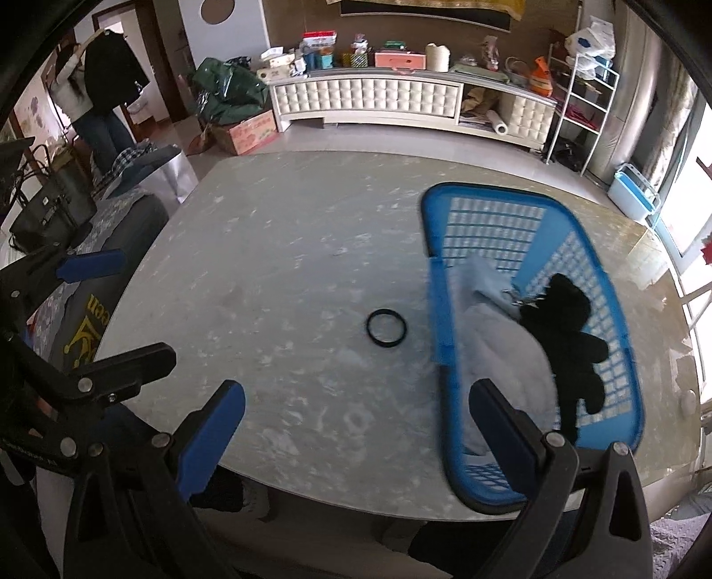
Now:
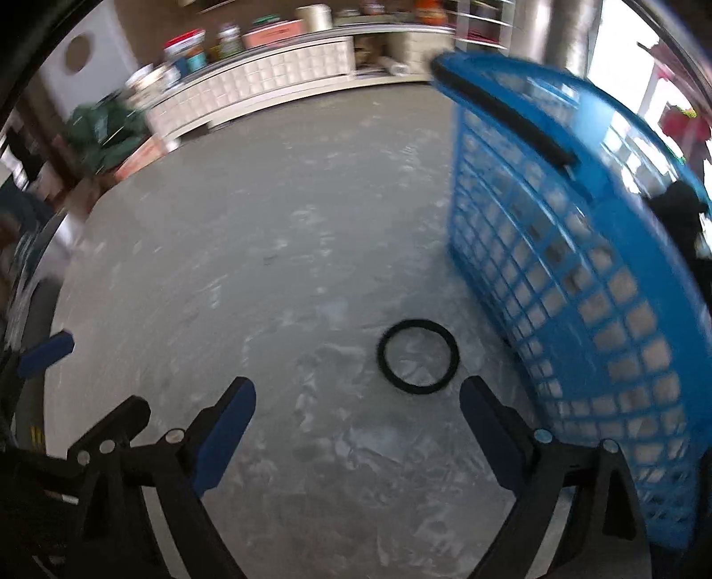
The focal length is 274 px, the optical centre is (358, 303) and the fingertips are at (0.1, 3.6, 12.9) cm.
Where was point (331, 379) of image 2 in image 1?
[341, 323]
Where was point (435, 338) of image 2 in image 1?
[399, 323]
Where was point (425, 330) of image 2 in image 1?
[396, 318]
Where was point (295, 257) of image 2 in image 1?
[348, 259]
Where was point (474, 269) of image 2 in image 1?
[431, 300]
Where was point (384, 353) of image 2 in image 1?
[370, 321]
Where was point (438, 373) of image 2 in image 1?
[393, 338]
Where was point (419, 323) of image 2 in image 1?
[393, 313]
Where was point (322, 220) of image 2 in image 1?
[371, 246]
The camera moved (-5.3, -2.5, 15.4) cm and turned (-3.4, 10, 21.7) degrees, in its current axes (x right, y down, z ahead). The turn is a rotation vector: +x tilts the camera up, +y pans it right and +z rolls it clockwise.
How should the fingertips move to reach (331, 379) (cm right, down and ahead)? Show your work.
In image 1: (341, 323)
Lens distortion: small
Without the rotation = (341, 323) rotated by (3.4, -10, -21.7) degrees = (299, 321)
Shift in y = 321 - 379 = -58 px
Pixels from centre = 321 - 303 = 18 px
Depth = (focal length × move down - pixels from centre × move ahead) / shift = (274 × (-2.5) - 18 × 15.4) / (-58) = (-685 - 277.2) / (-58) = -962.2 / (-58) = 16.6 cm
Right of the camera = (x - centre x) × depth / focal length = (331 - 358) × 16.6 / 274 = -1.6 cm
Down from the camera = (y - centre y) × depth / focal length = (379 - 303) × 16.6 / 274 = 4.6 cm
From the fingertips = (right, down, depth) - fingertips = (-1.6, 4.6, 16.6) - (0.1, 3.6, 12.9) = (-1.7, 1.0, 3.7) cm
Is that point where the fingertips would close? no
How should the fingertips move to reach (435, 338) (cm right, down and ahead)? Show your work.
In image 1: (399, 323)
Lens distortion: small
Without the rotation = (399, 323) rotated by (3.4, -10, -21.7) degrees = (353, 299)
Shift in x = 353 - 435 = -82 px
Pixels from centre = 353 - 358 = -5 px
Depth = (focal length × move right - pixels from centre × move ahead) / shift = (274 × (-5.3) - (-5) × 15.4) / (-82) = (-1452.2 - (-77)) / (-82) = -1375.2 / (-82) = 16.8 cm
Right of the camera ≈ 4.9 cm
Down from the camera ≈ 2.2 cm
From the fingertips = (right, down, depth) - fingertips = (4.9, 2.2, 16.8) - (0.1, 3.6, 12.9) = (4.8, -1.4, 3.9) cm
Is that point where the fingertips would close? no
